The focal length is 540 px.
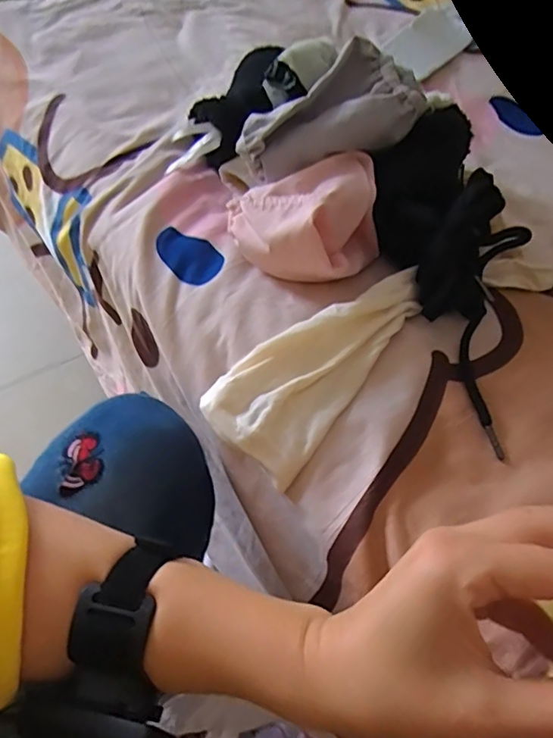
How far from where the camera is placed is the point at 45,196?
1.703ft

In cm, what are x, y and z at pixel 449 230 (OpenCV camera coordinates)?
(11.6, -9.2, 35.9)

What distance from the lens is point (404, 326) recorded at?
0.37m

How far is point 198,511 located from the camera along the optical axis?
382mm

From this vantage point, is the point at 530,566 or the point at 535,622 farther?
the point at 535,622

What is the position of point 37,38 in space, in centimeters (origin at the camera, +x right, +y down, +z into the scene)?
(-26.2, -36.3, 58.9)

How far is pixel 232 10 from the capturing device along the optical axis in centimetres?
63.9

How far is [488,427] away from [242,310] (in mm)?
182

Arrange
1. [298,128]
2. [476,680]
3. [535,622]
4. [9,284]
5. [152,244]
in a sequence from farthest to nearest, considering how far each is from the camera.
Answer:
[9,284]
[152,244]
[298,128]
[535,622]
[476,680]

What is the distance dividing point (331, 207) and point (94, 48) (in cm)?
40.8

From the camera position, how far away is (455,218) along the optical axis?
358mm

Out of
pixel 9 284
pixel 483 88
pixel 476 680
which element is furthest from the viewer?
pixel 9 284

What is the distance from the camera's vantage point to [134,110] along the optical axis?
0.53 metres

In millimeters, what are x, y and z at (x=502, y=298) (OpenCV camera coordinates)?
(166, -52, 394)

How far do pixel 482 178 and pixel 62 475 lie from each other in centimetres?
33.6

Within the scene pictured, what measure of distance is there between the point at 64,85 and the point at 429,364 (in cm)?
46.1

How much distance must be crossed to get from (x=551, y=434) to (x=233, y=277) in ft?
0.79

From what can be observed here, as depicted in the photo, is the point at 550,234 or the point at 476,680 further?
the point at 550,234

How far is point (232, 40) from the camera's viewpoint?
1.957 feet

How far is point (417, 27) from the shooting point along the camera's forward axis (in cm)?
59.9

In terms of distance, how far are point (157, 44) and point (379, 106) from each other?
0.35 m

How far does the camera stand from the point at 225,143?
0.45 metres

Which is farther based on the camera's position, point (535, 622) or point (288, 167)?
point (288, 167)
